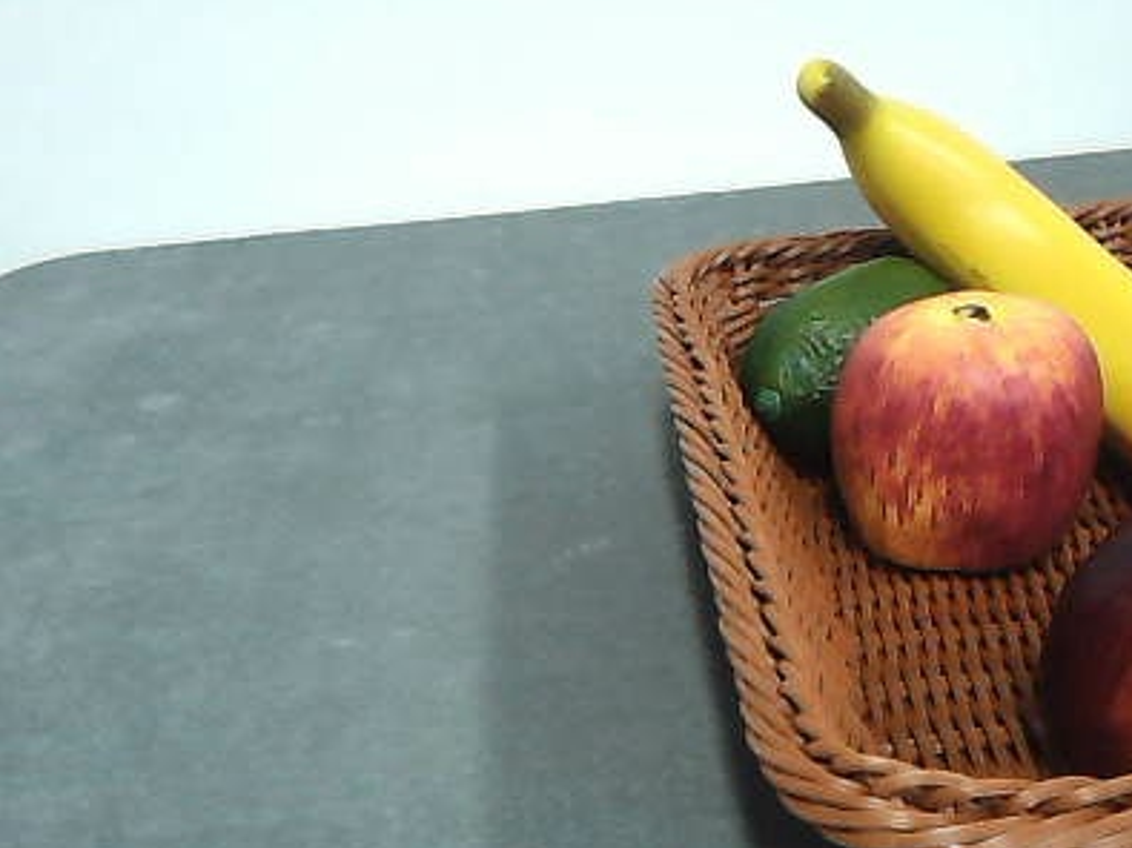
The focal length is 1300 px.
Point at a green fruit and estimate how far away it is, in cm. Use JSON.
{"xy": [826, 348], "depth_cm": 37.8}
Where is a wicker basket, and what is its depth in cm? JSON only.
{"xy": [881, 700], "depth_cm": 31.4}
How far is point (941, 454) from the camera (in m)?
0.321
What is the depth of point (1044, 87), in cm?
68.3
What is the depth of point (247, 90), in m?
0.645
